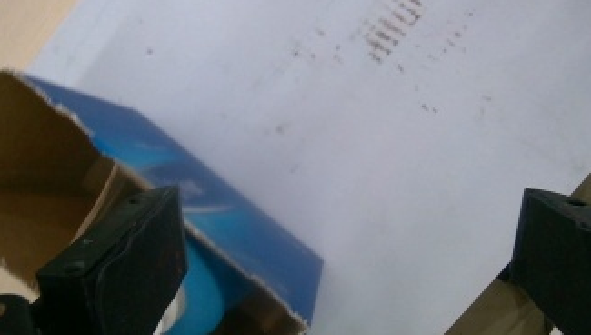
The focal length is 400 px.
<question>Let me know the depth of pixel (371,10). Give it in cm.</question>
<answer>Pixel (371,10) sits about 38.5 centimetres away.</answer>
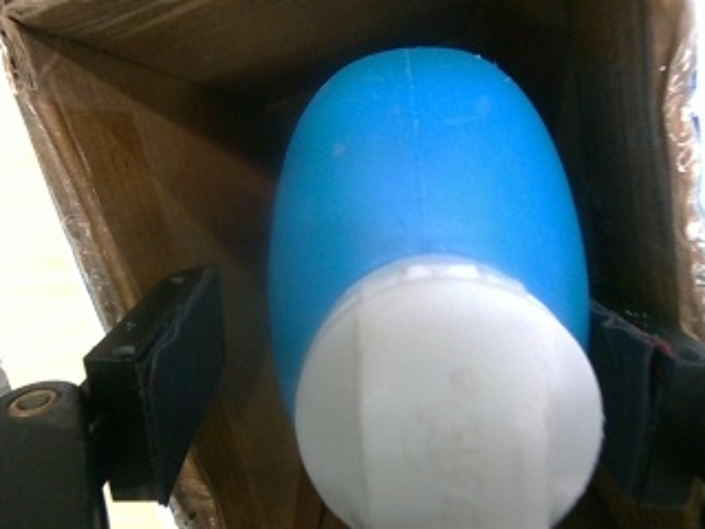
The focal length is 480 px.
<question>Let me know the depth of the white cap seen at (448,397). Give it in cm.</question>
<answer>The white cap seen at (448,397) sits about 5.8 centimetres away.</answer>
